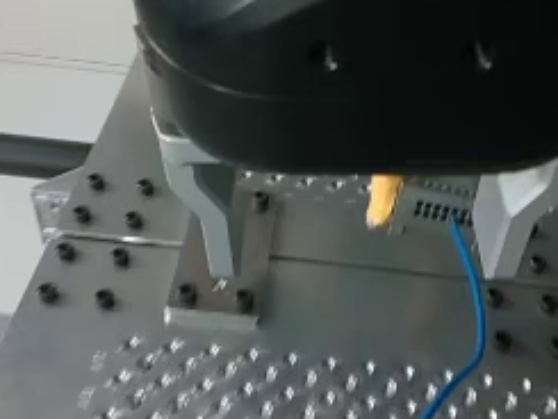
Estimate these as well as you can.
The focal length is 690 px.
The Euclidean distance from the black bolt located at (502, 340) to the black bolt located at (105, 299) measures 21.0 cm.
